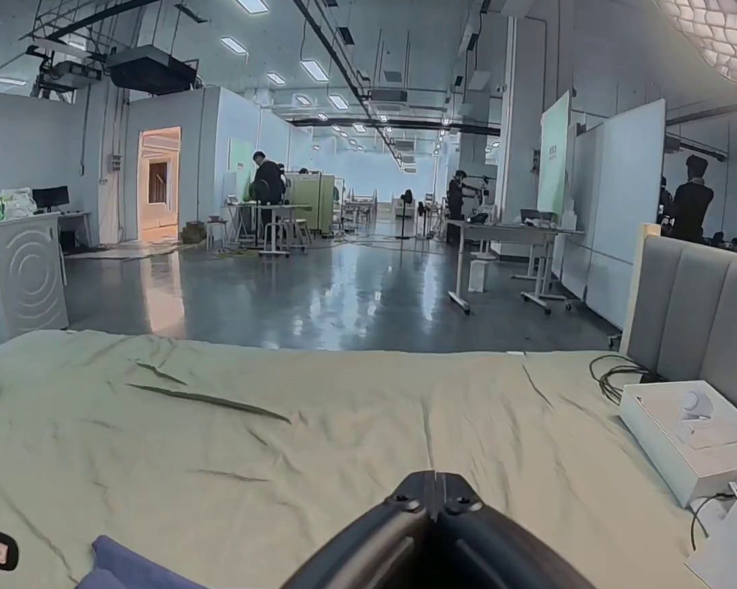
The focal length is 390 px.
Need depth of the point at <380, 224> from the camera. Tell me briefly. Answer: Approximately 6.85 m.
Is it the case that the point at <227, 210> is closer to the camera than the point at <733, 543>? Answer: no
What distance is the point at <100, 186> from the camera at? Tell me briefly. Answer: 6.08 m from the camera.
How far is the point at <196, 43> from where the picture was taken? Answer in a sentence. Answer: Its depth is about 5.95 m.
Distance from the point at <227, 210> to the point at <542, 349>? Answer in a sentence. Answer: That's roughly 6.01 m.
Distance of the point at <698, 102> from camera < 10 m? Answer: yes
